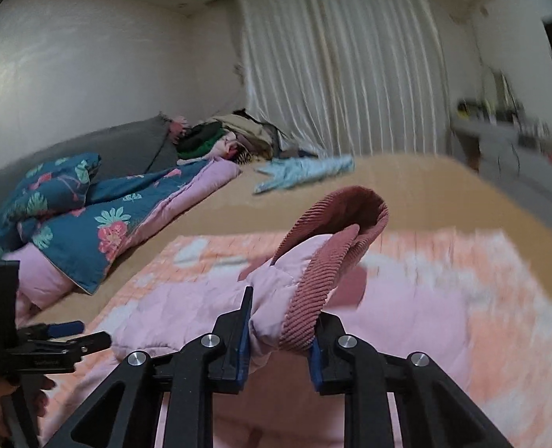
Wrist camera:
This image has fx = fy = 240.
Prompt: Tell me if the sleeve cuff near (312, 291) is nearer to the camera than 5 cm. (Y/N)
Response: N

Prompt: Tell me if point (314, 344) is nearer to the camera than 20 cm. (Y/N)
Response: Y

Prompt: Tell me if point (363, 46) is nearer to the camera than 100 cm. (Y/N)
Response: N

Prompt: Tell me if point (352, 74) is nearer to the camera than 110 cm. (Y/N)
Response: N

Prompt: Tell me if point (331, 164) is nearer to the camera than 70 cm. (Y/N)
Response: N

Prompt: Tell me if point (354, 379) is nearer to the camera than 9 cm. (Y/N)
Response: Y

